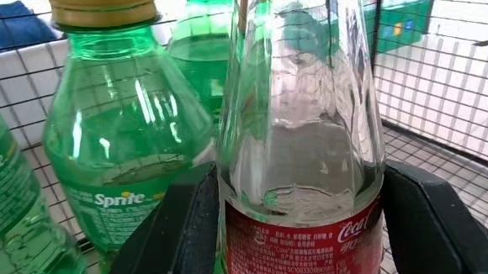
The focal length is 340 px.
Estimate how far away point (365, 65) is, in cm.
8.4
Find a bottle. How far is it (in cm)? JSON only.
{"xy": [298, 243], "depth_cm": 8.1}
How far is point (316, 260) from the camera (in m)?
0.083
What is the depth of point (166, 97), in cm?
11.7
